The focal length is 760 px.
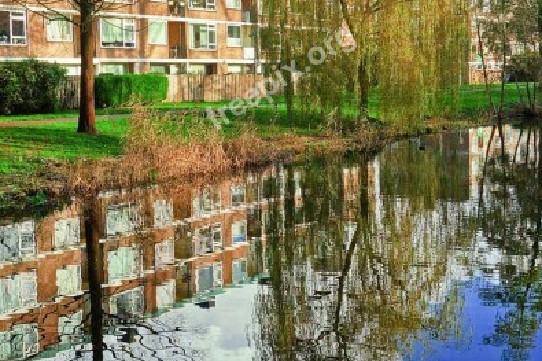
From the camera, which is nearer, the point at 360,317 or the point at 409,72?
the point at 360,317

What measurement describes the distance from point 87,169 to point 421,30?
14.2 metres

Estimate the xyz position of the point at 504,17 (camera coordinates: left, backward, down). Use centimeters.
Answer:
(-1275, -4007, -891)

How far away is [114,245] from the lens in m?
12.0

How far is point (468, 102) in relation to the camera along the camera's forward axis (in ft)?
139

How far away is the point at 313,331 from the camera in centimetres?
796

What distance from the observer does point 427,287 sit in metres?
9.32

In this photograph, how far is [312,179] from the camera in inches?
755

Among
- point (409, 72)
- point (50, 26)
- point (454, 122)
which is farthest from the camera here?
point (50, 26)

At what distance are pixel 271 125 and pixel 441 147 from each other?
6.15m

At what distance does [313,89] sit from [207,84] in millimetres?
18001

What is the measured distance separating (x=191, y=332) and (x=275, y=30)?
62.6ft

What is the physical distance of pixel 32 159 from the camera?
18.7 meters

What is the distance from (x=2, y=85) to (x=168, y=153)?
15859 mm

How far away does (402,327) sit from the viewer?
798 cm

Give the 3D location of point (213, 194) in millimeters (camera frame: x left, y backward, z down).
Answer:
(1278, -17120, 295)

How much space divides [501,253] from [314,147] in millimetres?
14019

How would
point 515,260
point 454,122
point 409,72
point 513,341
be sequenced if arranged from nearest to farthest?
point 513,341, point 515,260, point 409,72, point 454,122

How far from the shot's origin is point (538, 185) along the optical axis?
690 inches

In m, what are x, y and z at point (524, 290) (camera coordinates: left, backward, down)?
(-3.11, -9.18, 1.34)

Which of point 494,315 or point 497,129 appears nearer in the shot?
point 494,315

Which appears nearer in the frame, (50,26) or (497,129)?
(497,129)

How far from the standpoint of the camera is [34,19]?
4082 cm
